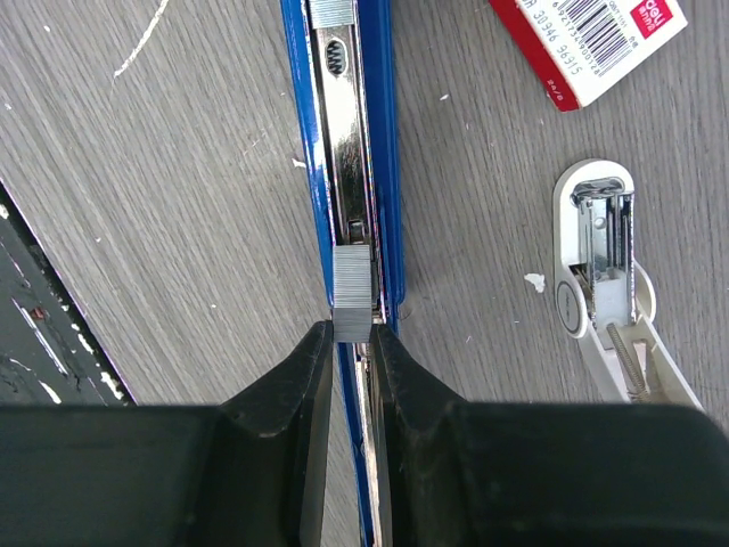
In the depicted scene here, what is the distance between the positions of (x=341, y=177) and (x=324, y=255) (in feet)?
0.129

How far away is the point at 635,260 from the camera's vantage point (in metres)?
0.168

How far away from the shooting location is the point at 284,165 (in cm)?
17.0

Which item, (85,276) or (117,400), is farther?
(117,400)

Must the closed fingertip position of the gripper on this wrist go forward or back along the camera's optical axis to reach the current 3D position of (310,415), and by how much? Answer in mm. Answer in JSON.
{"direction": "back", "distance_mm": 75}

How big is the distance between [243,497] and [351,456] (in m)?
0.187

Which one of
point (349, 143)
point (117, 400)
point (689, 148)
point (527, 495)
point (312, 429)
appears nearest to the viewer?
point (527, 495)

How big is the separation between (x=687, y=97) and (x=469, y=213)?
8.6 cm

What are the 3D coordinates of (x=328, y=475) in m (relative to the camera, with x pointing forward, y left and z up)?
(0.225, 0.015, -0.100)

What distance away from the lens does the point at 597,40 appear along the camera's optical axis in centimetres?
13.7

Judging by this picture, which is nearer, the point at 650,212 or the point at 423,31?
the point at 423,31

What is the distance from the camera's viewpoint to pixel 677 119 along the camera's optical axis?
161mm

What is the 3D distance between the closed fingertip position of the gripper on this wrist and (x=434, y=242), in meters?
0.055

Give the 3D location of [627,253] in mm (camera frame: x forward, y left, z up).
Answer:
(164, -99, 9)

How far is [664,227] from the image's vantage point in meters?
0.176

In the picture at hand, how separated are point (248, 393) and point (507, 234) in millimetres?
129

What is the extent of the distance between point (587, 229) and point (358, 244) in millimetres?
83

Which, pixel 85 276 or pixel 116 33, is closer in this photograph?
pixel 116 33

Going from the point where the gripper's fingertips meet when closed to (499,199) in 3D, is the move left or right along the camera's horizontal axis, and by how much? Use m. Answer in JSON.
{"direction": "right", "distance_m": 0.057}

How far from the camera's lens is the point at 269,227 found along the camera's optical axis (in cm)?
17.9

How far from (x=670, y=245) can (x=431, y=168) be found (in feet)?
0.338

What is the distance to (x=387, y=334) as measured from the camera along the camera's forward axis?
0.422ft

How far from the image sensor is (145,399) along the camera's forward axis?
21.0 centimetres

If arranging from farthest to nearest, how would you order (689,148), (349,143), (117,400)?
(117,400), (689,148), (349,143)

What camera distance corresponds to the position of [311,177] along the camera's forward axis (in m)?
0.168

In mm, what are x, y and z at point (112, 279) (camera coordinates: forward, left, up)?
(188, 104, 0)

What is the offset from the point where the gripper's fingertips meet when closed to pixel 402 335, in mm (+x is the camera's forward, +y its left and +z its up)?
(46, -21, -7)
